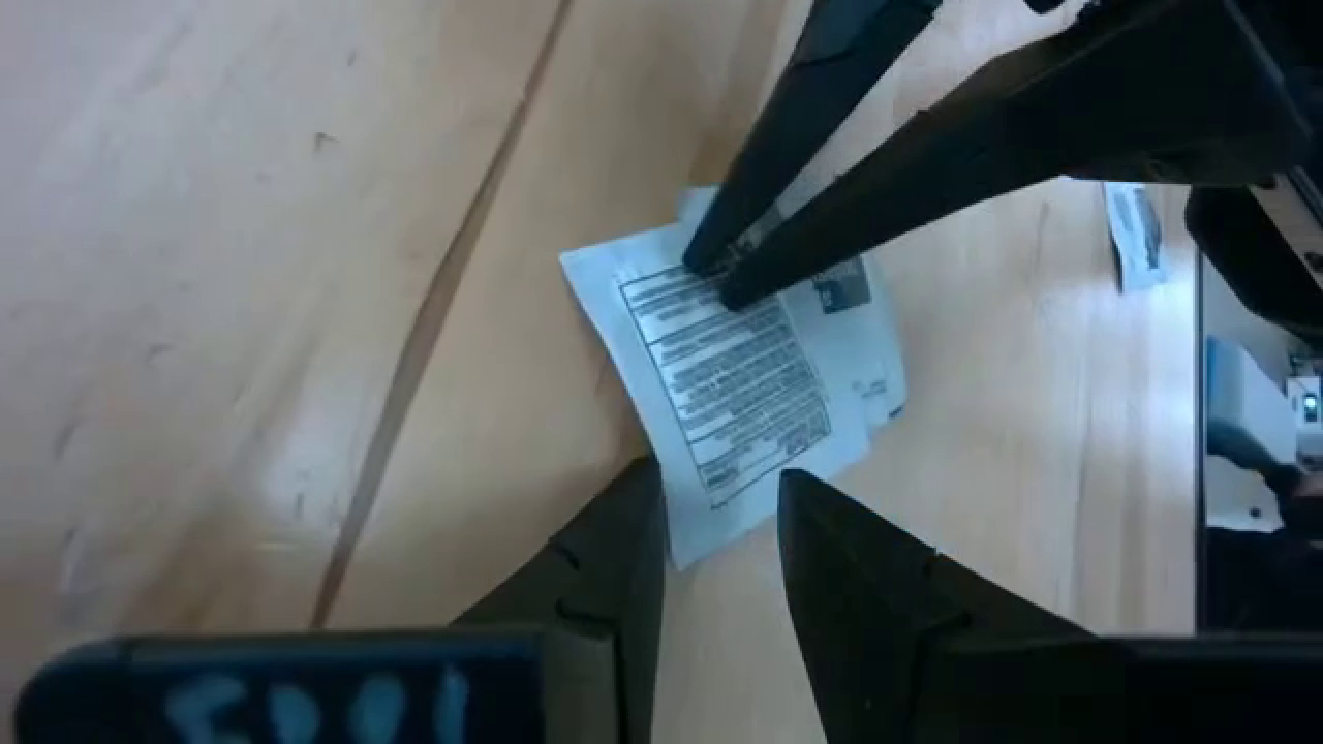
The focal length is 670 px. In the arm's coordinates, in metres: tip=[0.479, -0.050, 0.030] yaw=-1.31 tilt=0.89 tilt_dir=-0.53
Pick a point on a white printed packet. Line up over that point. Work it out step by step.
White printed packet: at (739, 381)
Going straight down, the gripper lands at: (691, 497)
Offset right in the image ≈ 0.010 m
Offset up in the image ≈ 0.021 m
Image right, in the arm's axes = (cos(yaw), sin(yaw)) = (cos(-1.31), sin(-1.31)) = (0.258, -0.966)
Image up, in the arm's axes = (-sin(yaw), cos(yaw)) = (0.966, 0.258)
Move = offset right × image right + offset up × image up = 0.010 × (0.258, -0.966) + 0.021 × (0.966, 0.258) = (0.023, -0.004) m
Goal = tip + move = (0.479, -0.050) + (0.023, -0.004) = (0.502, -0.054) m
Distance to move = √(0.023² + (-0.004)²) = 0.023 m
Lined up before moving (within 0.02 m)? 0.023 ≥ 0.02, so no
